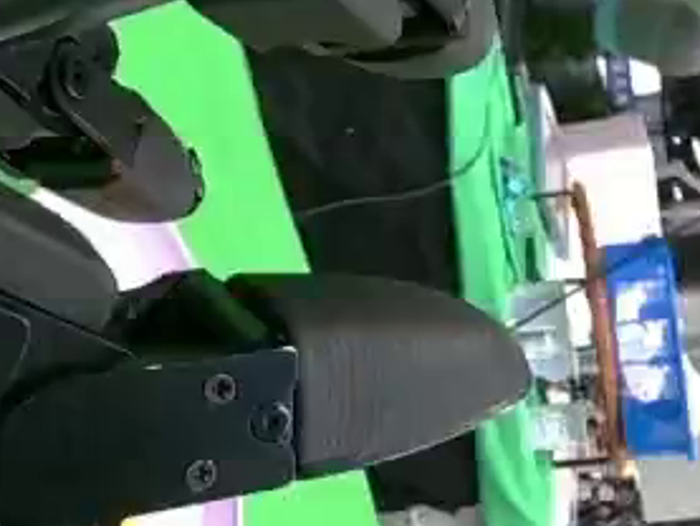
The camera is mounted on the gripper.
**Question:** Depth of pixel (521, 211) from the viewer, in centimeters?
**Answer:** Approximately 120 centimeters.

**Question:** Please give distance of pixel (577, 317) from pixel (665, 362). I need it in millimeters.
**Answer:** Approximately 103 millimeters.

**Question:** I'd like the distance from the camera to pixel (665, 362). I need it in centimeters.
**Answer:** Approximately 107 centimeters.

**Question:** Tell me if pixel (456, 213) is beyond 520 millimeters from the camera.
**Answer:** Yes.

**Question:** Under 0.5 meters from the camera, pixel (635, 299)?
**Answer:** No.

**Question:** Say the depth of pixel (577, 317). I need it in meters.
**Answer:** Approximately 1.07 meters.

